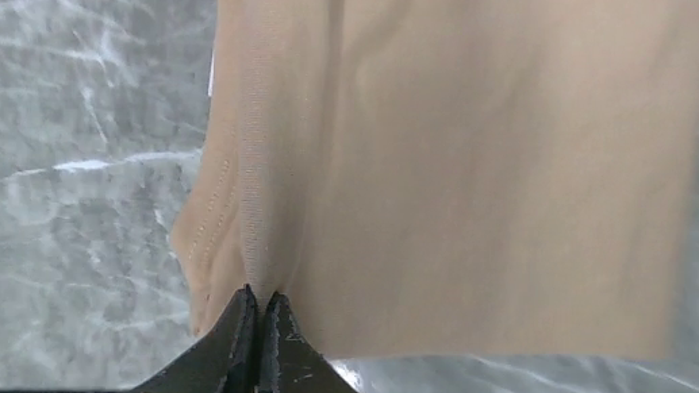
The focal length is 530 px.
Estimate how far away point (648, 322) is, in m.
0.240
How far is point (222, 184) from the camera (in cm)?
27.1
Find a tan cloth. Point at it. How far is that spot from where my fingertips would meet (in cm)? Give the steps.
Where the fingertips would meet: at (266, 306), depth ≈ 14.9 cm
Tan cloth: at (459, 101), depth ≈ 23.9 cm
Ahead = object depth - fingertip depth = 23.9 - 14.9 = 9.0 cm
Right of the fingertips ≈ 8.4 cm
Down from the fingertips ≈ -8.2 cm
Distance = sqrt(ahead^2 + right^2 + down^2) = sqrt(9.0^2 + 8.4^2 + (-8.2)^2) = 14.8 cm
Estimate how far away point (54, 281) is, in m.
0.299
